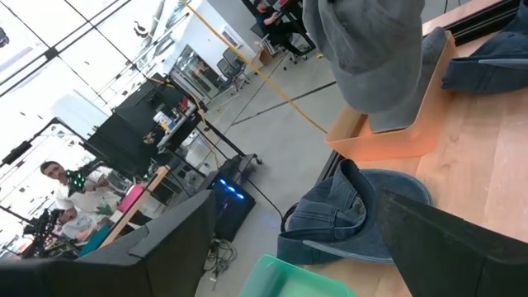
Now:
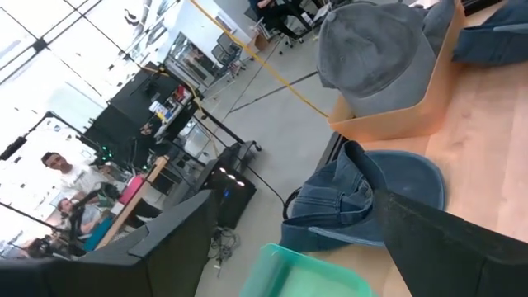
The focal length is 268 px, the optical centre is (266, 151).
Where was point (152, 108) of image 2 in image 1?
[156, 118]
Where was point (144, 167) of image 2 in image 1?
[145, 175]
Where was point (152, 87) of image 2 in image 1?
[157, 97]
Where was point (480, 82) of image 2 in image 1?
[468, 109]
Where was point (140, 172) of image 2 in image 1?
[141, 181]
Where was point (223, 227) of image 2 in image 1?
[220, 239]
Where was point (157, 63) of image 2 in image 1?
[163, 75]
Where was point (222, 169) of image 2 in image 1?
[222, 181]
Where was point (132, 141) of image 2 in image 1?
[134, 149]
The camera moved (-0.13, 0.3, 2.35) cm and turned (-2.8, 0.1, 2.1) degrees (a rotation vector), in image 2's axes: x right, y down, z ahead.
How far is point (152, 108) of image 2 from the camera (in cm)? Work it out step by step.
Same point in image 1: (156, 118)
Lens distortion: small
With the camera's turn undone = (156, 118) rotated by (2.8, -0.1, -2.1) degrees = (153, 109)
Parallax in x = 153 − 152 = 1 px, too small to triangulate
Depth by eye ≈ 252.8 cm
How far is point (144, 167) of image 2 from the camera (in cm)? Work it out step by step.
Same point in image 1: (145, 175)
Lens distortion: small
With the camera's turn undone = (145, 175) rotated by (2.8, -0.1, -2.1) degrees = (146, 166)
Parallax in x = 146 − 144 = 2 px, too small to triangulate
Depth by eye ≈ 269.0 cm
